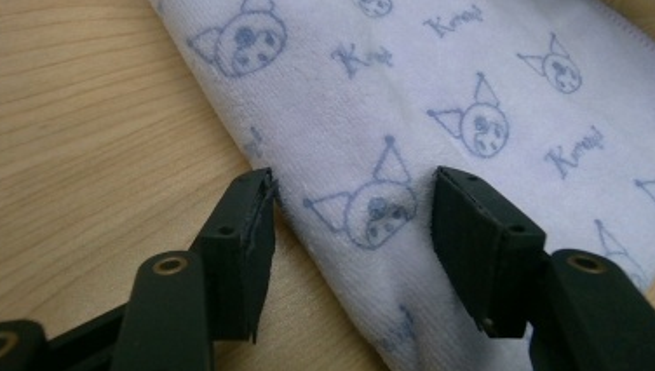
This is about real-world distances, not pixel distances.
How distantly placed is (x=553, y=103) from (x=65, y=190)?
0.500 ft

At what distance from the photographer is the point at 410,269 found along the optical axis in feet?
0.28

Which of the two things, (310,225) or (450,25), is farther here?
(450,25)

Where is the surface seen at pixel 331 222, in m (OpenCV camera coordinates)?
(0.001, 0.008, 0.085)

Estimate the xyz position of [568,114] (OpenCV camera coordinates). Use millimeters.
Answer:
(81, -24, 129)

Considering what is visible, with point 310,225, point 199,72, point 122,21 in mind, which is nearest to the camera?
point 310,225

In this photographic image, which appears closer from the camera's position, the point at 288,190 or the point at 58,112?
the point at 288,190

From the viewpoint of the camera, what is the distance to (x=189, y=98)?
123mm

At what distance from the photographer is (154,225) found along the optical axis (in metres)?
0.10

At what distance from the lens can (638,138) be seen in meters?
0.14

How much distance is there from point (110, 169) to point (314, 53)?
67 millimetres

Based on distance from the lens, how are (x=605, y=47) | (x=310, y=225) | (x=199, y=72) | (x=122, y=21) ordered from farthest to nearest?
1. (x=605, y=47)
2. (x=122, y=21)
3. (x=199, y=72)
4. (x=310, y=225)

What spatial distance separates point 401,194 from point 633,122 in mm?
112

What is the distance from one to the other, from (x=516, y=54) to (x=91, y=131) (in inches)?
5.57

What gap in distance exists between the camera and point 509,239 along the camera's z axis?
0.07 meters

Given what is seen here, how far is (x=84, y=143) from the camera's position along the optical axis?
10.8 centimetres

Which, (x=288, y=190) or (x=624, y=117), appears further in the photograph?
(x=624, y=117)

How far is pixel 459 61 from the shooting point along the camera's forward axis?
0.393 feet

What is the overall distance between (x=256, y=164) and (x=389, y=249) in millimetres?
38

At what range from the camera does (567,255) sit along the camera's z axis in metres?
0.07

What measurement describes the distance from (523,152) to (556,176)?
12 millimetres

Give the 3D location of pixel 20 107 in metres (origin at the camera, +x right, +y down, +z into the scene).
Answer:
(-0.091, -0.023, 0.108)

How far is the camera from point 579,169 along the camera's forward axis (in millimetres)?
118
